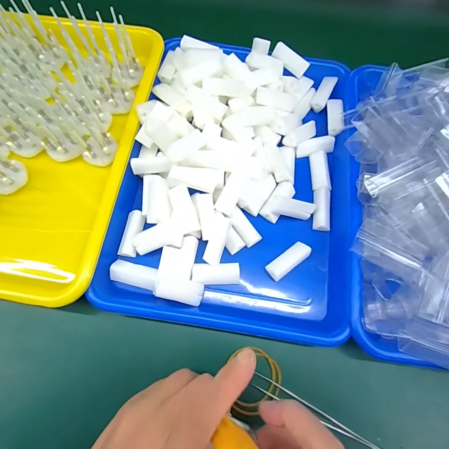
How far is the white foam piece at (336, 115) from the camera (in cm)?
33.2
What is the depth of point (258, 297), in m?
0.267
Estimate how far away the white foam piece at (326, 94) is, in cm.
34.8
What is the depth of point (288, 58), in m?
0.335
